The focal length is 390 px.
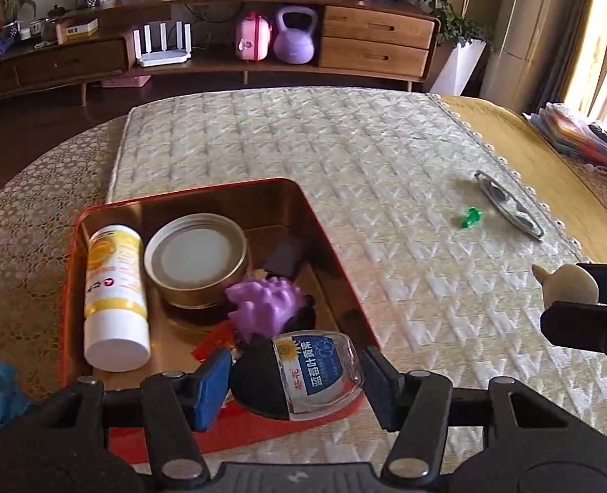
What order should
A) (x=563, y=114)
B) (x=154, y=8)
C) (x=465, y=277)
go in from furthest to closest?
(x=154, y=8) → (x=563, y=114) → (x=465, y=277)

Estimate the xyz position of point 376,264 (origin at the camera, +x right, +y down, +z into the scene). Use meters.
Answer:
(0.066, 0.016, 0.346)

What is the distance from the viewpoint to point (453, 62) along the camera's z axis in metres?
1.586

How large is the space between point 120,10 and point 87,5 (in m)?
0.190

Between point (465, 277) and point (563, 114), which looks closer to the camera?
point (465, 277)

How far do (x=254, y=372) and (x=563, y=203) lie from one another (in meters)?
0.520

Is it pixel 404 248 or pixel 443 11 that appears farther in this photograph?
pixel 443 11

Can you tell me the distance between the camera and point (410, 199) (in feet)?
1.382

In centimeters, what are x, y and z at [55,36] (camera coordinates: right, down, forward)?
(-109.5, -95.1, 127.2)

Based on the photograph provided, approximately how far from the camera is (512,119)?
0.647 metres

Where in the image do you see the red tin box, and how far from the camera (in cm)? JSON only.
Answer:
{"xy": [327, 251], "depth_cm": 27.2}

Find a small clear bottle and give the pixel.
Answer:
(316,373)

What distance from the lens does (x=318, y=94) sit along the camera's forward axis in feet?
1.954

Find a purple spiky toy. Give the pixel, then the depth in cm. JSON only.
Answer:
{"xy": [264, 304], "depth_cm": 23.7}

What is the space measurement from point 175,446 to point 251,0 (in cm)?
170.9

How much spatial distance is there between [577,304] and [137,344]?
0.237 metres

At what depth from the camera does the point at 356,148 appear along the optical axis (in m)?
0.486

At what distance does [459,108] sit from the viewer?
0.638 m

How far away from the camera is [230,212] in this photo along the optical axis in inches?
12.77

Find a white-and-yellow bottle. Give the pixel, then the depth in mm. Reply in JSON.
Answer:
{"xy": [114, 296], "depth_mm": 231}

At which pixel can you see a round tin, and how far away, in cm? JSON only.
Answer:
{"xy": [196, 260], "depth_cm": 27.7}

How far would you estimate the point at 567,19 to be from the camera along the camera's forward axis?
1.277 meters
